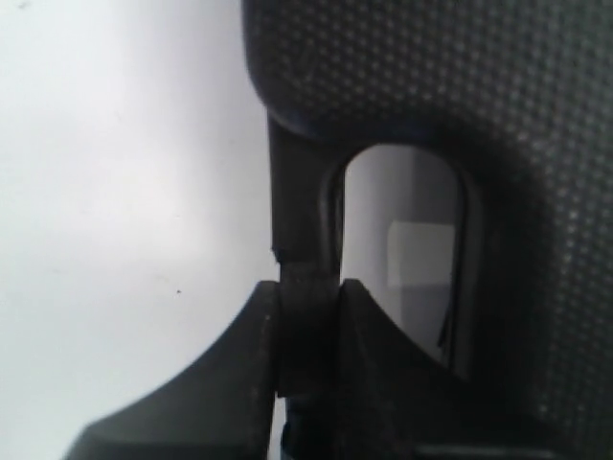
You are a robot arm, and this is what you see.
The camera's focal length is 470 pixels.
Query: How far from the camera would you say the handle bar near x=299, y=230 is, in centimeters? Format: JSON
Result: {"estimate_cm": 10.0}
Query: How far from the camera would you say the point at x=530, y=425 is, in centimeters? Format: JSON
Result: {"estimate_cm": 5.8}
Query: How far from the camera would you say the point at x=518, y=307 is, in centimeters? Format: JSON
Result: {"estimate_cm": 7.9}
Query: How far from the camera would you say the point at x=209, y=147 is, in centimeters? Format: JSON
Result: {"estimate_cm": 14.7}
Query: How far from the camera would you say the point at x=228, y=214 is, in centimeters? Format: JSON
Result: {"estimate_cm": 15.3}
Query: How far from the camera would you say the point at x=157, y=249 is, in centimeters? Format: JSON
Result: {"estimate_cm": 16.5}
